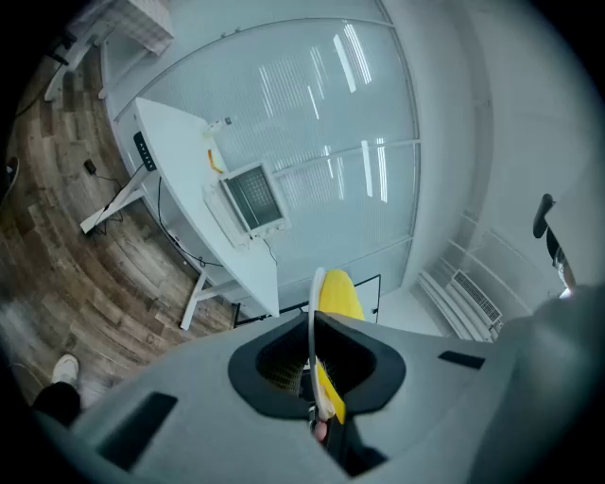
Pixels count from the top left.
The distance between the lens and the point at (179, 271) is 39.1 inches.
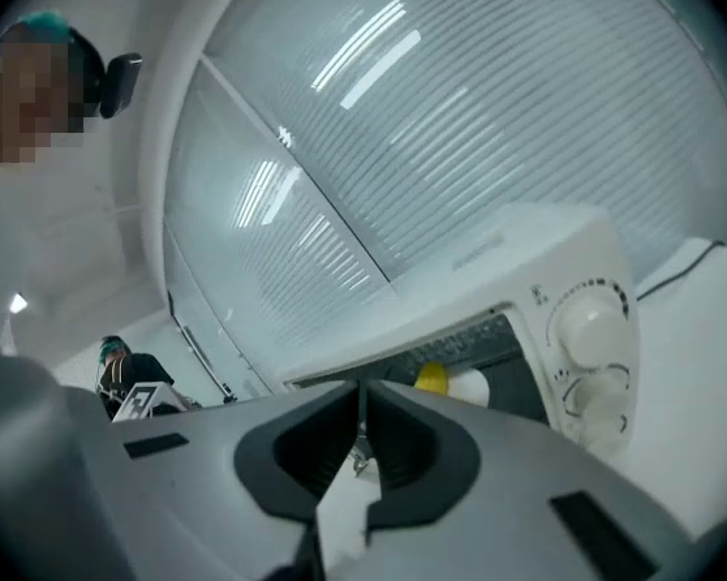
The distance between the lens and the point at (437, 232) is 13.5 inches.
